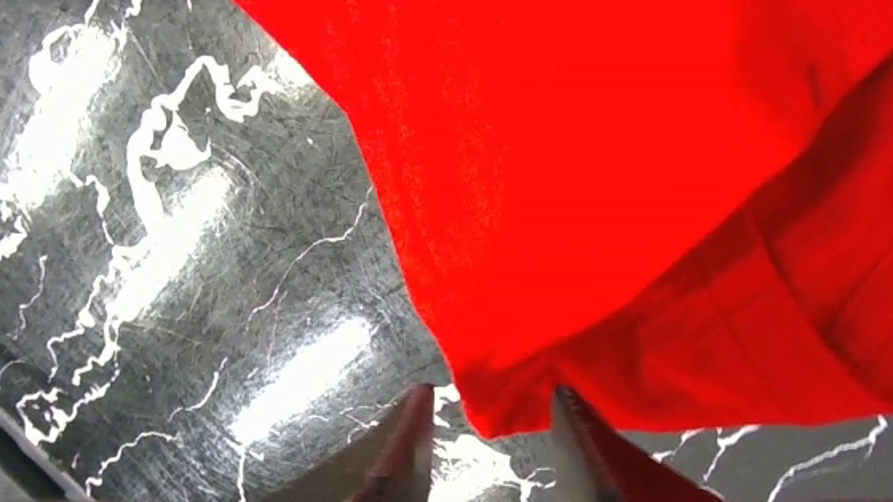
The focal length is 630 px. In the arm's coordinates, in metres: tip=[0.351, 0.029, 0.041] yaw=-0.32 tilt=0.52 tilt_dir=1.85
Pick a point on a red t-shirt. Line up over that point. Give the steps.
Red t-shirt: pixel (686, 165)
Spot straight below the gripper: (502, 379)
Gap right in the image ≈ 0.039 m
Gap up in the image ≈ 0.055 m
Image right, in the arm's axes = (cos(yaw), sin(yaw)) = (cos(-0.32), sin(-0.32)) = (0.949, -0.315)
Image up, in the arm's axes = (-sin(yaw), cos(yaw)) = (0.315, 0.949)
Move = gap right × image right + gap up × image up = 0.039 × (0.949, -0.315) + 0.055 × (0.315, 0.949) = (0.054, 0.040) m
Goal = tip + move = (0.351, 0.029) + (0.054, 0.040) = (0.405, 0.069) m
Distance to move = √(0.054² + 0.040²) = 0.067 m
Lined up to begin with (within 0.02 m)? 0.067 ≥ 0.02, so no
